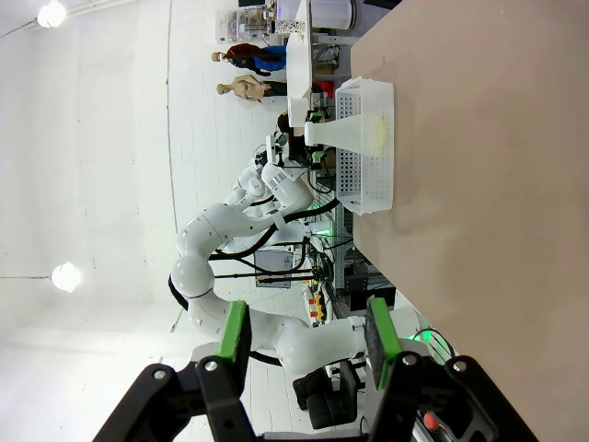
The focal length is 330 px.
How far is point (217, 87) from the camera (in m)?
3.904
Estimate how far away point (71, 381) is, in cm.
273.4
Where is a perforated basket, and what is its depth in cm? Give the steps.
Pixel: (364, 174)
Opposite edges: (364, 79), (364, 213)
Size in the image = 213 - 79 = 134 px
Real size: about 27.2 cm
Depth = focal length * real size / size in the image = 330 * 27.2 / 134 = 67.0 cm
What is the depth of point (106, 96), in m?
3.632
